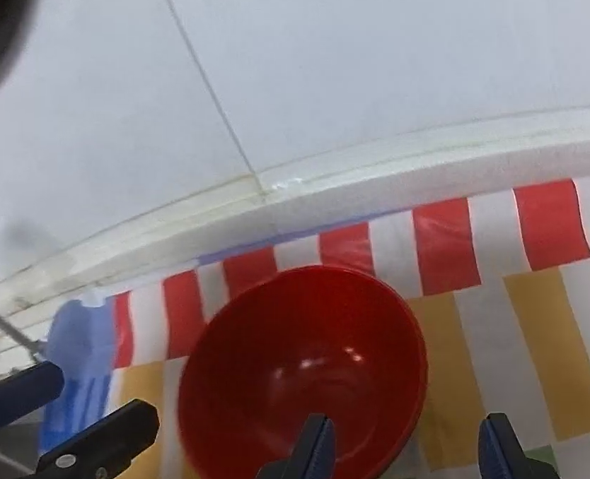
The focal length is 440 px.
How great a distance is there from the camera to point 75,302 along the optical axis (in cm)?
35.5

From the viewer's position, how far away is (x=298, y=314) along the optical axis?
0.219 m

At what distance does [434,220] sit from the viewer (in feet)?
0.864

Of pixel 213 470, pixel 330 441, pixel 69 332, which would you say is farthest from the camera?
pixel 69 332

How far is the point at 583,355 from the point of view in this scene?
0.602ft

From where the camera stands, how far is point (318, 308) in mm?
215

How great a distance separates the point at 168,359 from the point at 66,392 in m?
0.110

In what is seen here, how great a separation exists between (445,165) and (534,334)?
0.122m

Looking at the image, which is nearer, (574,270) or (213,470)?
(213,470)

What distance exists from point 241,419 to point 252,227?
0.145m

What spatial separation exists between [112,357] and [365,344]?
21.6cm

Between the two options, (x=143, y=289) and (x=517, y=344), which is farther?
(x=143, y=289)

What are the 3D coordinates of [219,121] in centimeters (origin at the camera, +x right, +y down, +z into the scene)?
(-5.1, -7.6, 27.1)

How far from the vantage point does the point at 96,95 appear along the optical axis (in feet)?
0.840

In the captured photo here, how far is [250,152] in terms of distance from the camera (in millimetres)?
288

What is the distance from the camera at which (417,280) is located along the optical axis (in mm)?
255

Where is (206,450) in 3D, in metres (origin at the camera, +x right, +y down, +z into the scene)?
(-0.044, 0.091, 0.176)

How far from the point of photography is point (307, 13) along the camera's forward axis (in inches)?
8.62

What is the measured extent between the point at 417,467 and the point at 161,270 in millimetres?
239

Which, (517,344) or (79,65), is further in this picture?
(79,65)

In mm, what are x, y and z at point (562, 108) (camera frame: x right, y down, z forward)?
(168, -94, 239)

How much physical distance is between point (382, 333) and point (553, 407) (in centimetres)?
9.5

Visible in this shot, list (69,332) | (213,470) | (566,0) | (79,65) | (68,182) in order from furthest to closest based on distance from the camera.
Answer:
(69,332) → (68,182) → (79,65) → (566,0) → (213,470)
